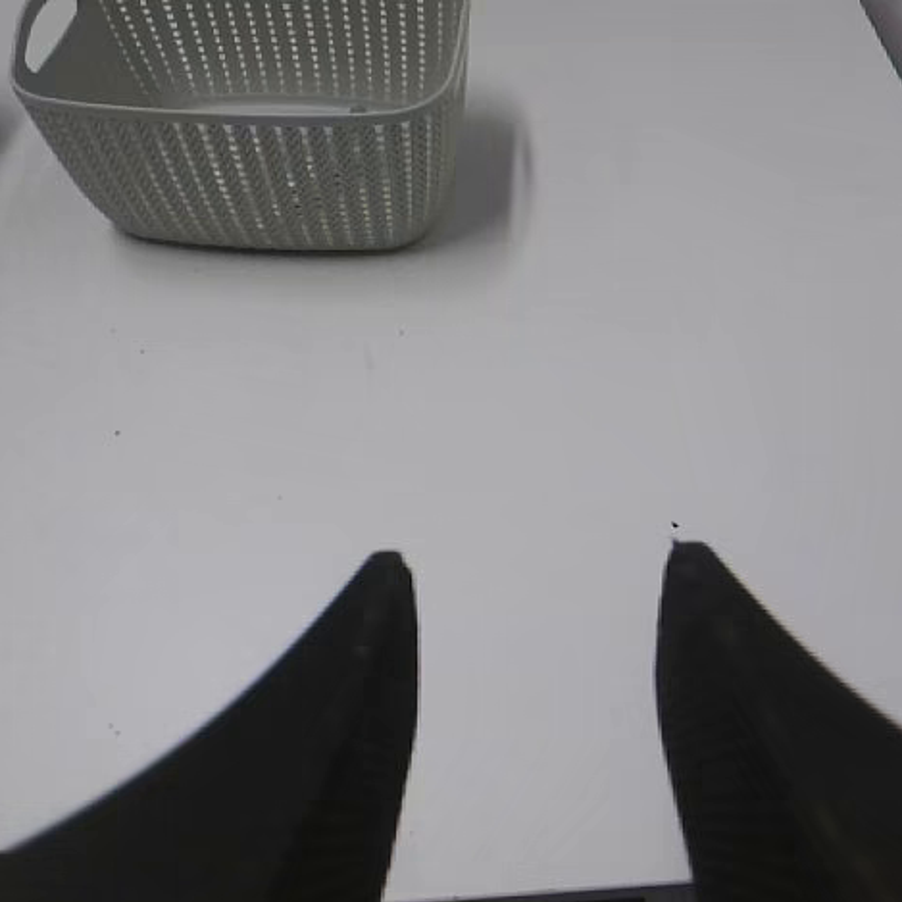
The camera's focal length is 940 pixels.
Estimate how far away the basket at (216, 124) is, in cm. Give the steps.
Real size: about 18.8 cm
Edges: (37, 125), (458, 125)
Size in the image = 458 - 37 = 421 px
Depth = focal length * real size / size in the image = 940 * 18.8 / 421 = 42.0 cm
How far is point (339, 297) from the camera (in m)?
0.47
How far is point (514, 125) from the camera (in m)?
0.56
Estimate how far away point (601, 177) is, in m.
0.53
